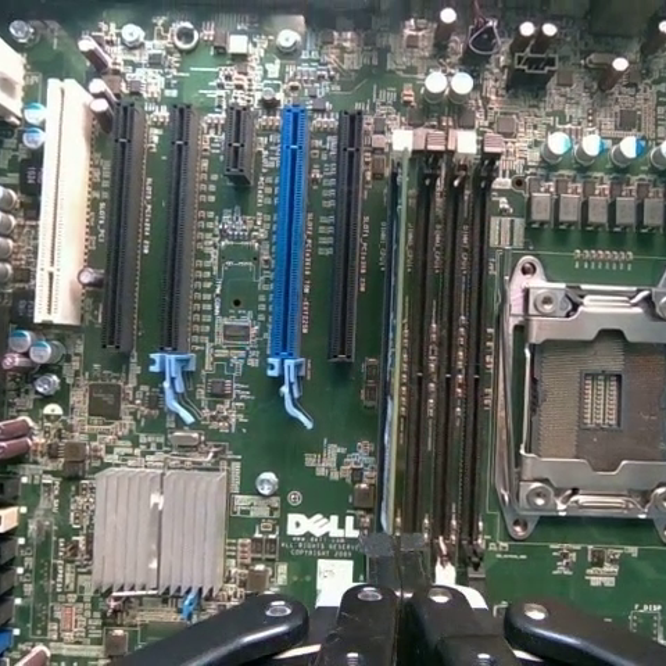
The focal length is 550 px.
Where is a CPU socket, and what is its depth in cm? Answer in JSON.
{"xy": [601, 433], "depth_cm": 19.9}
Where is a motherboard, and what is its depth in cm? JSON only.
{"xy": [348, 283], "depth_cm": 19.8}
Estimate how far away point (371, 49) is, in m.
0.206
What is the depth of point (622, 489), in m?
0.197
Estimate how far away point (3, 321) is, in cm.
19.4
